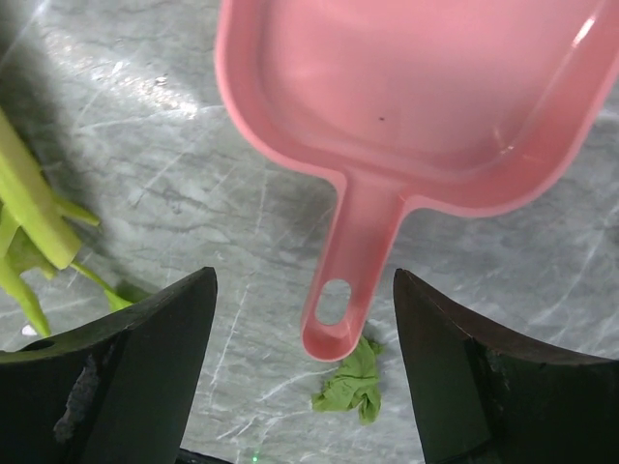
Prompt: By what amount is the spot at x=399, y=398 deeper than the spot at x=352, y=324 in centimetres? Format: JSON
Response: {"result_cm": 8.1}

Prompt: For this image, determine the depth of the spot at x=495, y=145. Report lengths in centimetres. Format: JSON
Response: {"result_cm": 16.9}

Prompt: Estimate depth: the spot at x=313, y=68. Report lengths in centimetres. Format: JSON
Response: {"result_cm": 15.6}

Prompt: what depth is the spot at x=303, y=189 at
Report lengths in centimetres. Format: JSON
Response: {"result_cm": 18.3}

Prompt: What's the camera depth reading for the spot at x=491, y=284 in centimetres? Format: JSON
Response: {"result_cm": 20.7}

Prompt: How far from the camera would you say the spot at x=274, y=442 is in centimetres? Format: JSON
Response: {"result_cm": 27.9}

